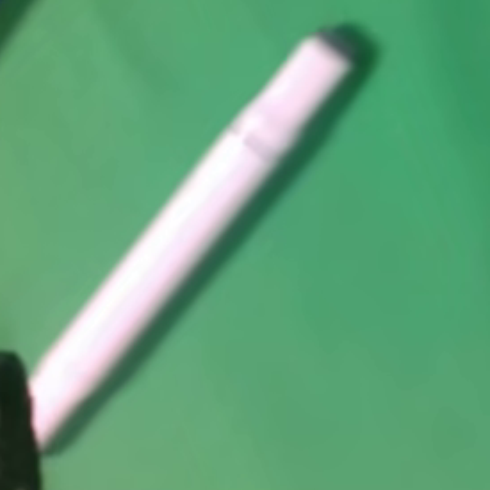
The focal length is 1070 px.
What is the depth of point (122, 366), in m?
0.303
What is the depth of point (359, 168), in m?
0.291
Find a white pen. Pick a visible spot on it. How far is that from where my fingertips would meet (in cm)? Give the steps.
Where the fingertips would meet: at (438, 400), depth ≈ 12.0 cm
White pen: at (248, 152), depth ≈ 28.1 cm
Ahead = object depth - fingertip depth = 28.1 - 12.0 = 16.1 cm
Right of the fingertips ≈ -4.4 cm
Down from the fingertips ≈ -2.3 cm
Total distance = √(ahead² + right² + down²) = √(16.1² + (-4.4)² + (-2.3)²) = 16.8 cm
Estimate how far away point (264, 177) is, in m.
0.288
